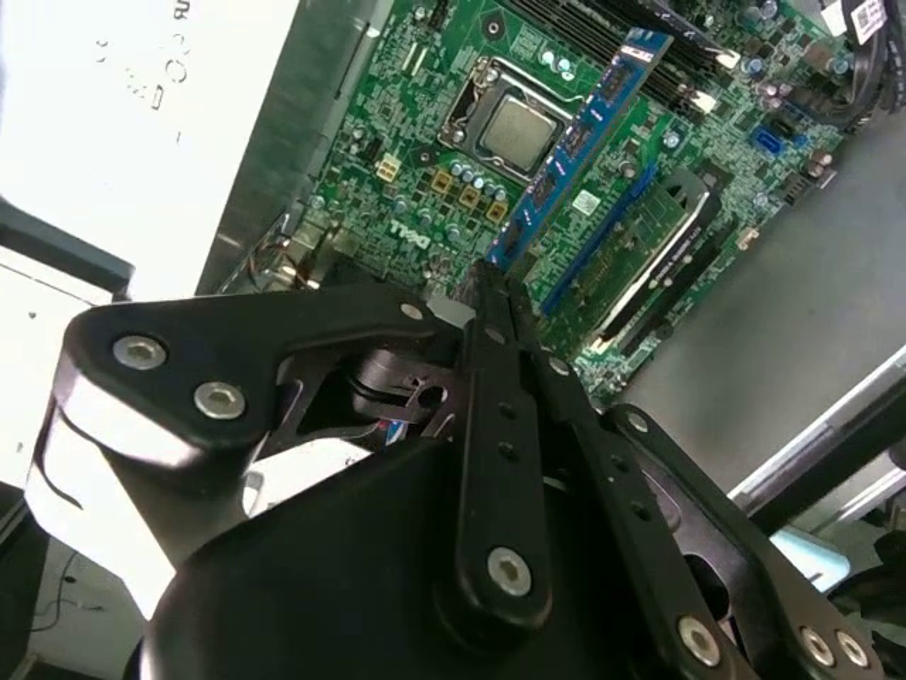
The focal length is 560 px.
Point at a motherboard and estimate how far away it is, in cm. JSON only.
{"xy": [633, 201], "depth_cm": 31.1}
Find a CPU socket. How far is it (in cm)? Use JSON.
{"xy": [504, 121], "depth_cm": 30.3}
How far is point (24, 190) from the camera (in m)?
0.191
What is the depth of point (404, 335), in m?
0.109
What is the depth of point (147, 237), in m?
0.199
